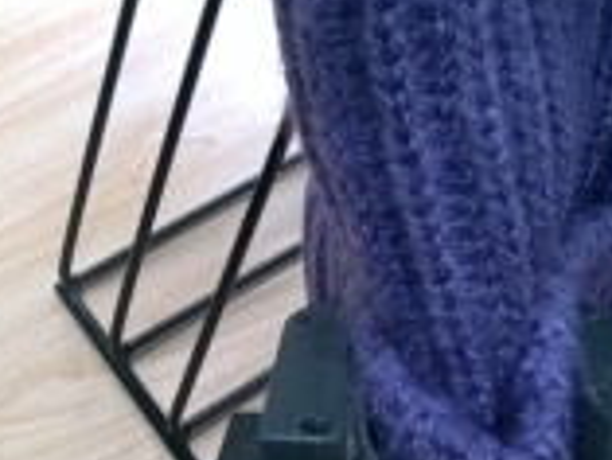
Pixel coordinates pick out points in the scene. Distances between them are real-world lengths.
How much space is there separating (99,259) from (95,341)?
32 mm

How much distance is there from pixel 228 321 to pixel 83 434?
5.2cm

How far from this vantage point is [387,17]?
2.59 inches

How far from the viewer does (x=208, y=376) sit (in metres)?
0.240

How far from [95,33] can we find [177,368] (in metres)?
0.154

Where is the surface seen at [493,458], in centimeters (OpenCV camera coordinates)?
(1.7, 2.0, 7.3)

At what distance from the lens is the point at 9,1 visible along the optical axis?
0.348 m

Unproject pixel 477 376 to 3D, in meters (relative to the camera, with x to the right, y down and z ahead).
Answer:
(0.016, 0.013, 0.076)

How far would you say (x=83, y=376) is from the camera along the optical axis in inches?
9.51

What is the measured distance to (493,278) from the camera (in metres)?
0.074

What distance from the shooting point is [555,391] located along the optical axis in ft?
0.246

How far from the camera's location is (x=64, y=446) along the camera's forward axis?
0.228 metres

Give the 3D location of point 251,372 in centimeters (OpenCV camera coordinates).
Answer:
(-1.5, 4.1, 24.0)

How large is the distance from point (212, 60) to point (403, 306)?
262 mm

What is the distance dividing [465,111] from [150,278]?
0.670ft

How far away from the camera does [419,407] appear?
75 millimetres

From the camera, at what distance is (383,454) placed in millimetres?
75
